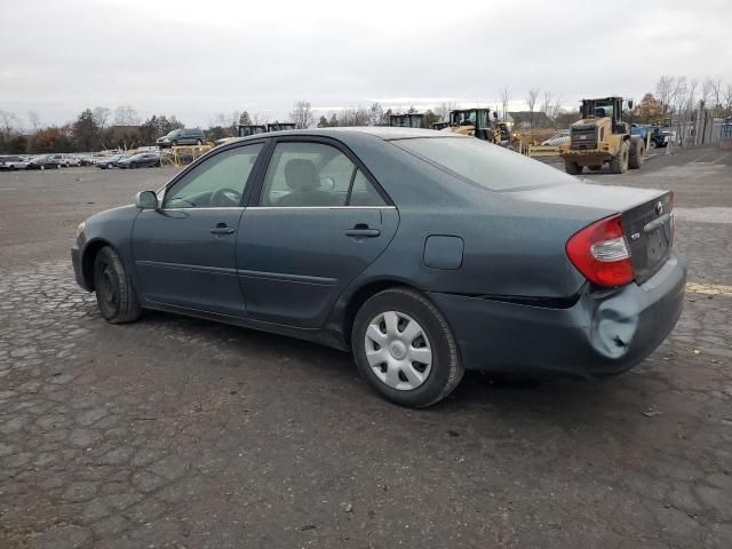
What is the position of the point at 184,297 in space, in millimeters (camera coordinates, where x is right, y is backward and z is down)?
(-1315, -4516, 170)

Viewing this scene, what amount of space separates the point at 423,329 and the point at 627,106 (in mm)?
23601

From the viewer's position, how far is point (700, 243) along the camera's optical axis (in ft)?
26.3

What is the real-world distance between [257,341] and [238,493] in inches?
80.3

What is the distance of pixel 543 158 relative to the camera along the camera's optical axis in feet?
104

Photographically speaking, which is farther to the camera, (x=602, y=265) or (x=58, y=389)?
(x=58, y=389)

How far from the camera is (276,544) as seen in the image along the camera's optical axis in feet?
7.72

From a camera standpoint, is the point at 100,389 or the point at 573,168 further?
the point at 573,168

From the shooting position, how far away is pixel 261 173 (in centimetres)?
410

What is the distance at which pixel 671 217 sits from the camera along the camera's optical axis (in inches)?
148

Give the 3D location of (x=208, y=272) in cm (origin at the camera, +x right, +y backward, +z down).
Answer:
(-108, -426, -1)

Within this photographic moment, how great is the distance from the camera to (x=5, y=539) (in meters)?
2.43

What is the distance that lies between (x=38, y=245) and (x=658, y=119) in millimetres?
61096

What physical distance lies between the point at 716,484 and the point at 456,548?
1.21 metres

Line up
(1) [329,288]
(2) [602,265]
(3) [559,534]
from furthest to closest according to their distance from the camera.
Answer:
1. (1) [329,288]
2. (2) [602,265]
3. (3) [559,534]

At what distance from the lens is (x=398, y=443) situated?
3062mm

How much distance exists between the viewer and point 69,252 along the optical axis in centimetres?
890

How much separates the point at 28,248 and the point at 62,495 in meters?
7.83

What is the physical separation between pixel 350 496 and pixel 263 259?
172 centimetres

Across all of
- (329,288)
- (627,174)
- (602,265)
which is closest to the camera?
(602,265)

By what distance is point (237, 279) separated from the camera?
407 centimetres

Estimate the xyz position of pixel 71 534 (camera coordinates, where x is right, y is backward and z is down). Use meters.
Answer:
(-1.16, -2.45, 1.02)
